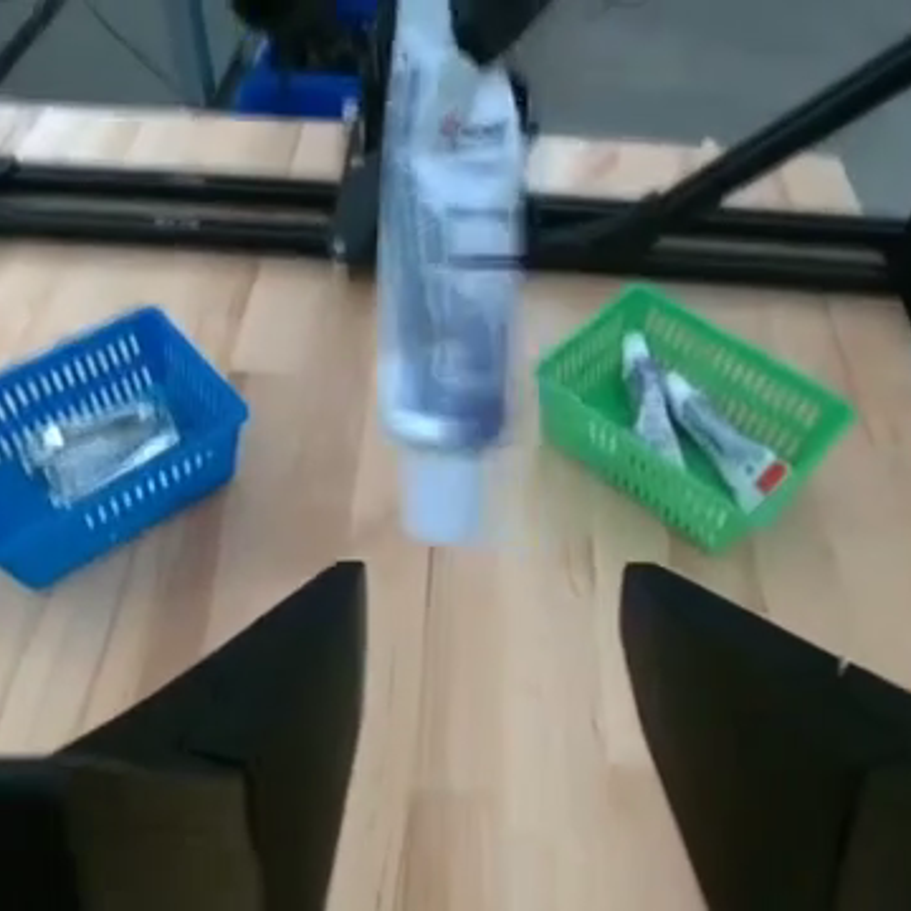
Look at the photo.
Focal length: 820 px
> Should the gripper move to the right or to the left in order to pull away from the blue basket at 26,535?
right
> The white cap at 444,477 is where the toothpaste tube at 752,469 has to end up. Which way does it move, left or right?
left
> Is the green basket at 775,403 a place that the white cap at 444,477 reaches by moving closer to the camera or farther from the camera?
farther
